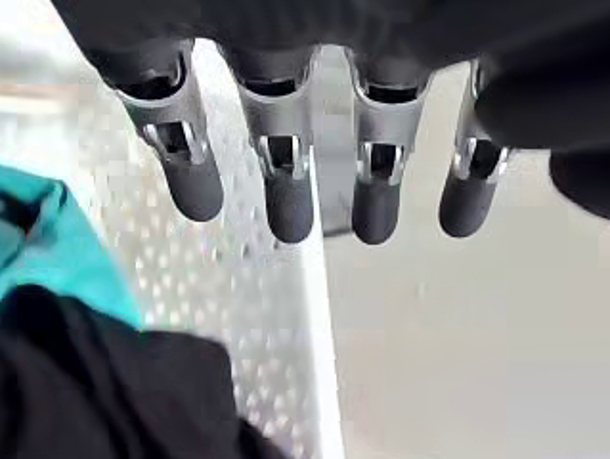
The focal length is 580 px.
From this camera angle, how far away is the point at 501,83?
7.8cm

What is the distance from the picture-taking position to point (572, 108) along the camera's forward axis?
72 mm

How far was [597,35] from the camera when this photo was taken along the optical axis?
6.7 centimetres

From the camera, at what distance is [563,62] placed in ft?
0.234

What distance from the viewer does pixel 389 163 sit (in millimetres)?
175

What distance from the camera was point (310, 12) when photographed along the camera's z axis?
0.078m

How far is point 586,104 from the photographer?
7.0 centimetres

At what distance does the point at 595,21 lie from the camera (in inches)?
2.55

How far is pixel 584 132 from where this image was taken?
0.073m
